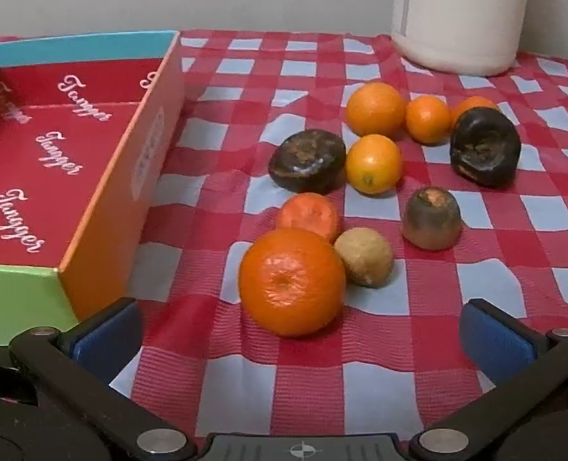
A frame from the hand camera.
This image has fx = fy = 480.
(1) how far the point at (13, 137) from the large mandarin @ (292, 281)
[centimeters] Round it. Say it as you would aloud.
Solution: twenty-five centimetres
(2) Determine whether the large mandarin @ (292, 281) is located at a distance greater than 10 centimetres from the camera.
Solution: yes
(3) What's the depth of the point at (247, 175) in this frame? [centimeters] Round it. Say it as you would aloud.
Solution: twenty-eight centimetres
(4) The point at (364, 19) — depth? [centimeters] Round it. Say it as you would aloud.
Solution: fifty centimetres
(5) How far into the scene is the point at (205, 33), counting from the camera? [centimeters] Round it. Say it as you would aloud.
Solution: forty-seven centimetres
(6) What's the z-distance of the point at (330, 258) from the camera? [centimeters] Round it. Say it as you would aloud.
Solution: eighteen centimetres
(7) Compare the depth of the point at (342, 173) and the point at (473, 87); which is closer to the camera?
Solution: the point at (342, 173)
